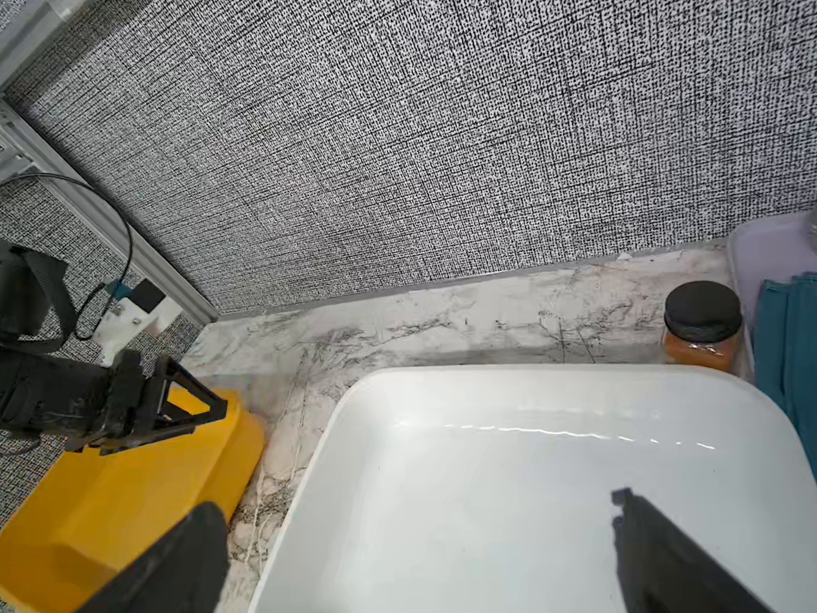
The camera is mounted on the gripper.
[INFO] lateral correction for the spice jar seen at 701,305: right
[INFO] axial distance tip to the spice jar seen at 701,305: 18.2 centimeters
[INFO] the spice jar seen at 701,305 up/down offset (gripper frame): 3.8 centimeters down
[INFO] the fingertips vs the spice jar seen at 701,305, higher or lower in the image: lower
